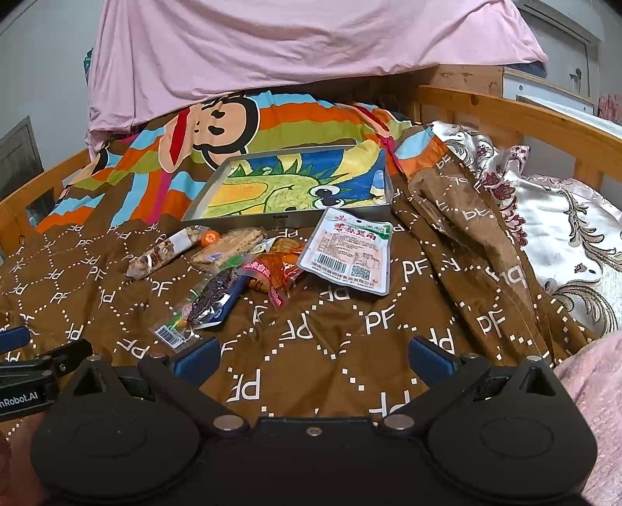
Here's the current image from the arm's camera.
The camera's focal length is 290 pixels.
**Check which of the nut bar at column 163, row 253 and the dark-filled green packet at column 206, row 302 is farther from the camera. Tell me briefly.**
That would be the nut bar.

**Which is nearer to us in this shot, the cracker pack at column 229, row 251 or the orange-red packet at column 274, row 271? Tell me briefly.**
Pretty sure it's the orange-red packet.

**Tell me which of the white-green pouch at column 348, row 249 and the metal tray at column 288, row 222 is more distant from the lens. Tell me briefly.**
I'd go with the metal tray.

**what is distance between the cracker pack at column 229, row 251 and the spot at pixel column 395, row 394
Tell me briefly.**
Estimated: 27.3 centimetres.

